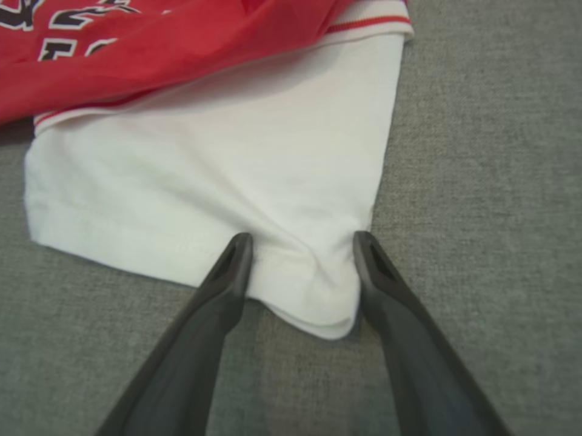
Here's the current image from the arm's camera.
how far behind the white sleeve at [242, 181], depth-wise, is the point at [16, 188]?
=> 23mm
how far away is the point at [122, 307] from the camera in this shot
=> 101mm
70mm: is the point at [90, 49] farther than that from the camera? Reply YES or NO.
=> YES
Can you tell how far the point at [476, 222] is from the camera?
=> 88mm
Depth comparison between the point at [484, 150] and the point at [130, 125]: which is farther?
=> The point at [130, 125]
please estimate depth for the point at [464, 307]
=> 81mm
